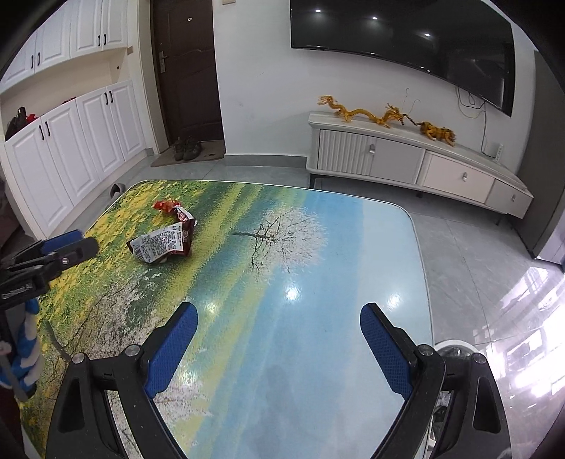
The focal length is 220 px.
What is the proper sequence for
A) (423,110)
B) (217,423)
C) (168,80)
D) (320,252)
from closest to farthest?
(217,423) → (320,252) → (423,110) → (168,80)

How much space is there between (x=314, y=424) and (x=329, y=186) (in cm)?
124.2

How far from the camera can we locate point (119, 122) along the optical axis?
137.2 cm

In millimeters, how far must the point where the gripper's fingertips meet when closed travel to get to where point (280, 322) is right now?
78

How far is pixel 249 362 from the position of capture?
171mm

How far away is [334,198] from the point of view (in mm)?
334

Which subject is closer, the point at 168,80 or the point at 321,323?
the point at 321,323

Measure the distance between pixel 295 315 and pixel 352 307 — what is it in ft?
0.193

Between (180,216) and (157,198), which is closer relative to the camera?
(180,216)

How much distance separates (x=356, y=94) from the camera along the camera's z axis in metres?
0.976

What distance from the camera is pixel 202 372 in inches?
6.39

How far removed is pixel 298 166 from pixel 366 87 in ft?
2.342

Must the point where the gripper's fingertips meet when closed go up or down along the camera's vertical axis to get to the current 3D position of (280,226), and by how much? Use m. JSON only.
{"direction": "up", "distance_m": 0.064}

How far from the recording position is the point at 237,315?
20.4cm

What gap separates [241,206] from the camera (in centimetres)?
32.9

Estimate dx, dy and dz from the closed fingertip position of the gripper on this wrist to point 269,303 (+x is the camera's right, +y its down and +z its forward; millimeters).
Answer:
(-10, 21, 84)

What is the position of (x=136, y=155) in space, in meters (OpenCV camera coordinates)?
(-1.475, -0.943, 1.744)

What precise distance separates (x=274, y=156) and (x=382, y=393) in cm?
146.0

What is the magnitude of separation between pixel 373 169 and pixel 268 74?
0.829m

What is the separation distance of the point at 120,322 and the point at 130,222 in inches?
7.83

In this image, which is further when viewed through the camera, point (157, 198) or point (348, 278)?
point (157, 198)

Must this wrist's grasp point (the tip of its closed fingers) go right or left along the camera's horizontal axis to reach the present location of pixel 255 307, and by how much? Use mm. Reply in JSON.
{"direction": "left", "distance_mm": 25}

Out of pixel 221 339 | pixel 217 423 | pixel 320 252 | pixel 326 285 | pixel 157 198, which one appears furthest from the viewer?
pixel 157 198

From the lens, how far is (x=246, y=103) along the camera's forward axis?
3.796 ft

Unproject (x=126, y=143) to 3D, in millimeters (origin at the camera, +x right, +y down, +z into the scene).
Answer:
(-1491, -1002, 1558)

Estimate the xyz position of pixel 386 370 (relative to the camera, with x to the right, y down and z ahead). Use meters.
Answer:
(0.046, 0.053, 0.074)

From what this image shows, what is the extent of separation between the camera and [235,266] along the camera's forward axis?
0.813 ft
